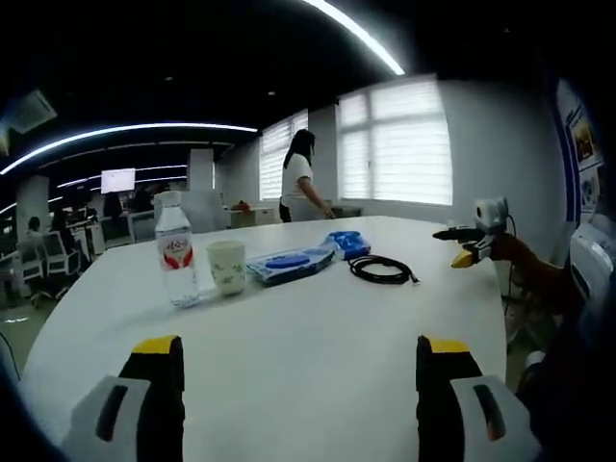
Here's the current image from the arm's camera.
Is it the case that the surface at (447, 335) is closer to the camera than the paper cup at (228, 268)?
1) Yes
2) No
1
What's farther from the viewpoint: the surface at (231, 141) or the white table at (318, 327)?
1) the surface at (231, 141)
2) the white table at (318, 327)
1
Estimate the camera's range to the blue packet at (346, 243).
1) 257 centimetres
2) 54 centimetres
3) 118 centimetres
2
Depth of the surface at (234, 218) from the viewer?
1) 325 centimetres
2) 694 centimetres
1
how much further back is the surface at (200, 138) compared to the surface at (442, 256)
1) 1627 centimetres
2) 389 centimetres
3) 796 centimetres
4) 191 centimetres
2
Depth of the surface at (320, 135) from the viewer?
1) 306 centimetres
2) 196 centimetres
1
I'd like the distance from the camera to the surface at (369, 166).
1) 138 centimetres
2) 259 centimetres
2
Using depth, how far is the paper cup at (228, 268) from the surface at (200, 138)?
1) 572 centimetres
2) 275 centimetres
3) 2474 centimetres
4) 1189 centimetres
1
